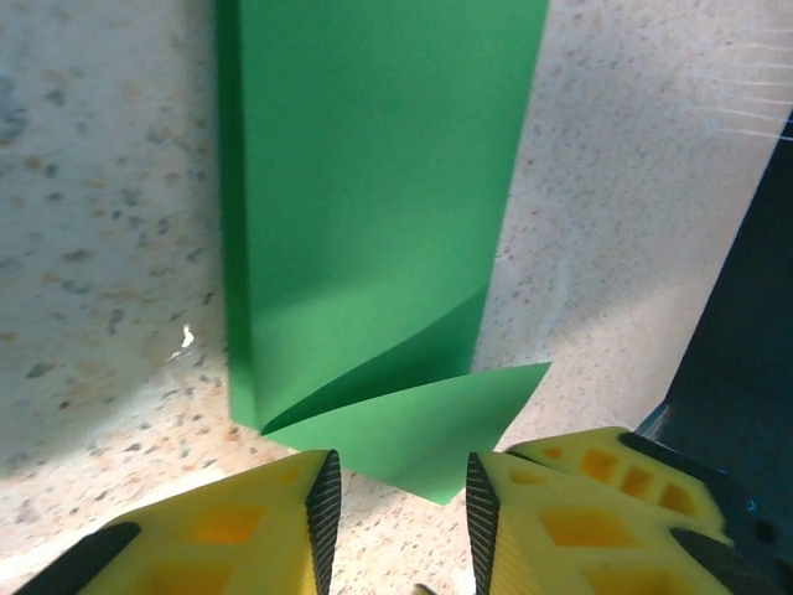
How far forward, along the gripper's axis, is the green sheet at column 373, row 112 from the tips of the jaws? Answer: The remaining forward travel before the fingers are even with the green sheet at column 373, row 112 is 2 in.
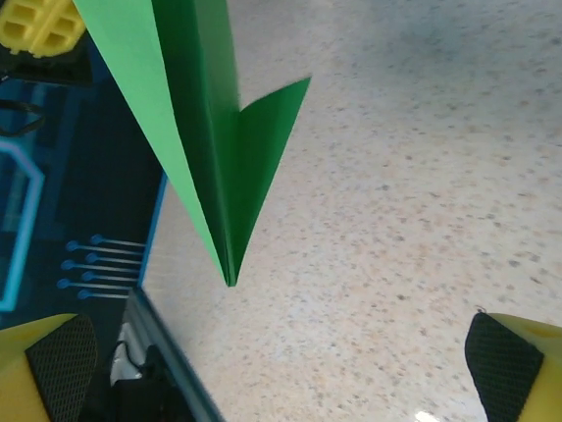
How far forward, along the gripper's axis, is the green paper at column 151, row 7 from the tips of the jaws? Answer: The remaining forward travel before the fingers are even with the green paper at column 151, row 7 is 3 in.
